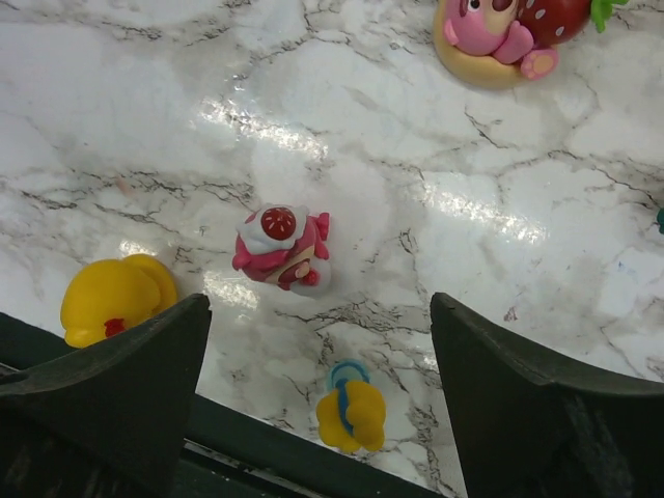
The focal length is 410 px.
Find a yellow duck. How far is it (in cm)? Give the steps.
Pixel: (114, 295)
Edge pixels: (60, 317), (168, 271)
Span in the image = √((168 − 60)² + (317 − 271)²) = 117 px
Real span ≈ 5.2 cm
Distance = focal length × real span ÷ span in the image = 410 × 5.2 ÷ 117 = 18.2 cm
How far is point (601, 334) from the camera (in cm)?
22.0
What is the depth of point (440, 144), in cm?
21.4
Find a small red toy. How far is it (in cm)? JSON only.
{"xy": [280, 244], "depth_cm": 16.0}
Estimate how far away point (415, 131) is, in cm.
21.3
